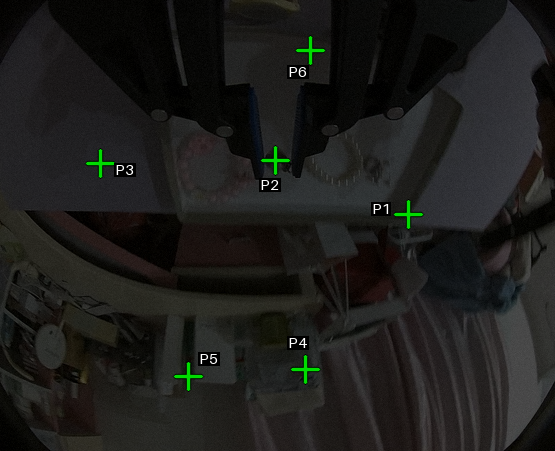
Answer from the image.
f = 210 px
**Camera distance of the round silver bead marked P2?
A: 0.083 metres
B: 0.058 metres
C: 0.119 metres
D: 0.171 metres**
C

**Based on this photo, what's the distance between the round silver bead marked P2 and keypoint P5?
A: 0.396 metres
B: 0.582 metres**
B

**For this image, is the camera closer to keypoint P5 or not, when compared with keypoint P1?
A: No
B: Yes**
A

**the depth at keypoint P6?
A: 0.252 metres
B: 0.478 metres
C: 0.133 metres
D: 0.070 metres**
C

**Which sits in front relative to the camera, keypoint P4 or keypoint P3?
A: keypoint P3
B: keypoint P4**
A

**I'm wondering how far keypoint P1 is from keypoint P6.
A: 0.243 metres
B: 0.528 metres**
A

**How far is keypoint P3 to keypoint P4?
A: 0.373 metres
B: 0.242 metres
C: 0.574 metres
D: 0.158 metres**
C

